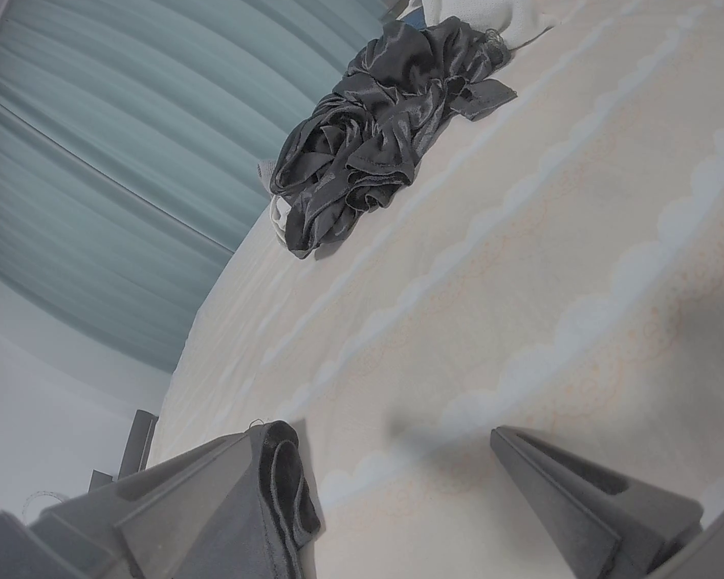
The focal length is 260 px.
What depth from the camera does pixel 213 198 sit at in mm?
1379

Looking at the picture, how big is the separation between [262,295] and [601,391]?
0.416 metres

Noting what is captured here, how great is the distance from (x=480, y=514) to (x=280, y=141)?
154.2 centimetres

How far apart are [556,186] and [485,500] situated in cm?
14.2

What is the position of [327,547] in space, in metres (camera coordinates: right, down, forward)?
(-0.018, 0.134, 0.102)

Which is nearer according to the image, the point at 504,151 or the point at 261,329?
the point at 504,151

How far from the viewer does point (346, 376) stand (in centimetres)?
16.2

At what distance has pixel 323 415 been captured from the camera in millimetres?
158

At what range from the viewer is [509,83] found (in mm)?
185

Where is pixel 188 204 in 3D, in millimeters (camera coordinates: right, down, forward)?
(-1021, -511, 1364)

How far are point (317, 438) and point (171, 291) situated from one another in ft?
6.721

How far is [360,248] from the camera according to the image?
0.761 ft

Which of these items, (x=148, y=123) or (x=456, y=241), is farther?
(x=148, y=123)

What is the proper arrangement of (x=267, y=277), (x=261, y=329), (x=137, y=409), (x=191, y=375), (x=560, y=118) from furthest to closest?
(x=137, y=409) → (x=191, y=375) → (x=267, y=277) → (x=261, y=329) → (x=560, y=118)

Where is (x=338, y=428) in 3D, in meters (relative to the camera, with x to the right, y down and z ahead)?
(-0.014, 0.081, 0.144)

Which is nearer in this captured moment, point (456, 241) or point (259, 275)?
point (456, 241)

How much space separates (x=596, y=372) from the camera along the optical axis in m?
0.067

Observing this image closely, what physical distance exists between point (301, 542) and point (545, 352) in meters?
0.150

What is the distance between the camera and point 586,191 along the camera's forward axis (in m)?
0.096

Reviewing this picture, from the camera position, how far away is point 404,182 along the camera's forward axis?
0.221 m

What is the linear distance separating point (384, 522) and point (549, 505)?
7.6cm

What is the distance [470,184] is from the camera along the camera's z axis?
0.162 metres

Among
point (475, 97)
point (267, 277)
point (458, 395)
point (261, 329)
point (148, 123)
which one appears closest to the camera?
point (458, 395)
